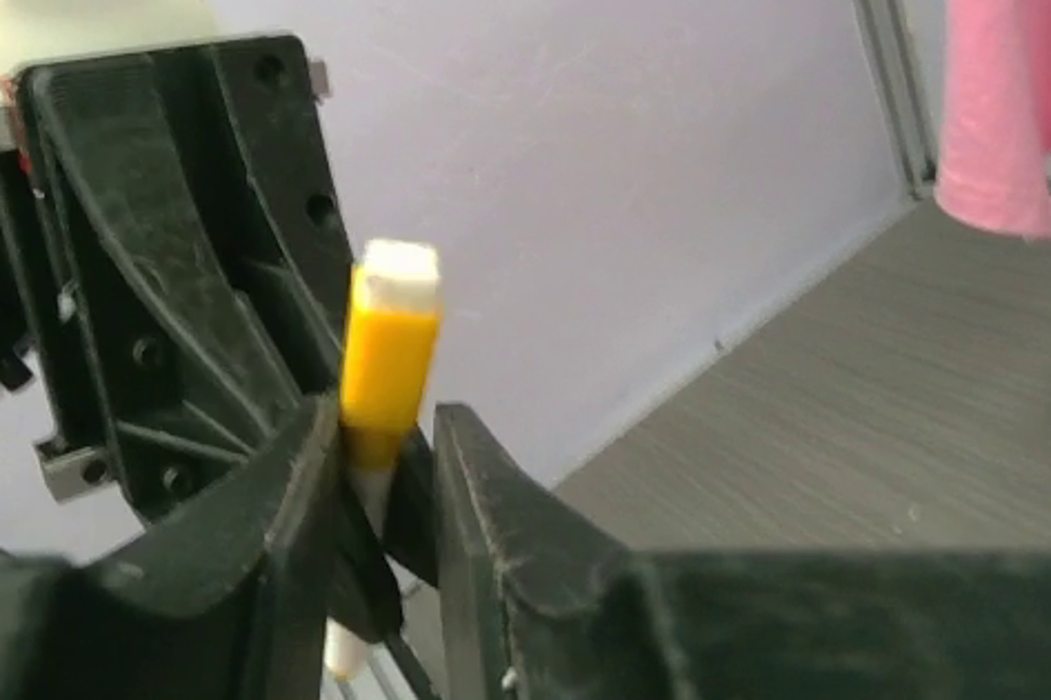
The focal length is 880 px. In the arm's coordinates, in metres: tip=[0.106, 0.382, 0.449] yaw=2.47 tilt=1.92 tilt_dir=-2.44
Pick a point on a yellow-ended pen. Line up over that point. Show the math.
Yellow-ended pen: at (396, 292)
Spot straight below the gripper: (398, 438)
Gap right in the image ~ 0.017 m
Gap up in the image ~ -0.016 m (measured in the arm's xy plane; from this camera angle, the point appears above the landing spot)
Image right, in the arm's axes = (cos(yaw), sin(yaw)) = (cos(2.47), sin(2.47)) = (-0.783, 0.622)
Image up, in the arm's axes = (-sin(yaw), cos(yaw)) = (-0.622, -0.783)
Move = gap right * image right + gap up * image up = 0.017 * (-0.783, 0.622) + (-0.016) * (-0.622, -0.783) = (-0.003, 0.023) m
Target = tip + move = (0.106, 0.382) + (-0.003, 0.023) = (0.103, 0.405) m
Length of the move = sqrt((-0.003)**2 + 0.023**2) = 0.023 m
Lined up before moving (within 0.02 m)? 0.023 >= 0.02, so no
